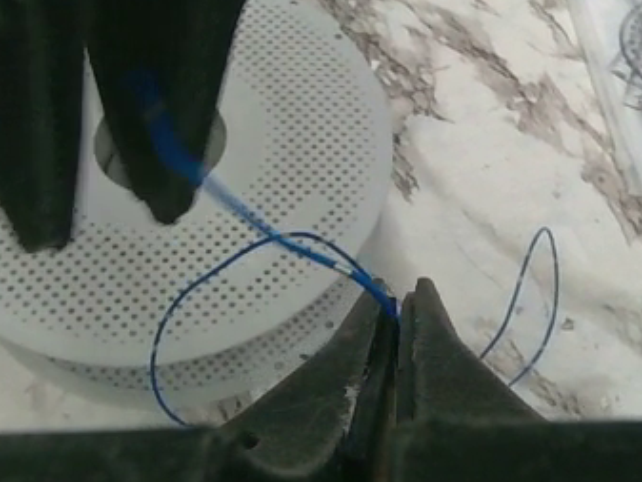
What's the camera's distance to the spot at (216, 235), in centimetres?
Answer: About 31.1 centimetres from the camera.
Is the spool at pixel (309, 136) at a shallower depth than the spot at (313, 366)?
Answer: No.
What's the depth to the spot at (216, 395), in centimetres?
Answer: That's 34.8 centimetres.
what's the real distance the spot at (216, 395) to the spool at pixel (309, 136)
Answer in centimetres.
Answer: About 12.3 centimetres.
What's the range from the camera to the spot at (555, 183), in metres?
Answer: 0.400 metres.
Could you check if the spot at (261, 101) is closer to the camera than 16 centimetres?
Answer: No.
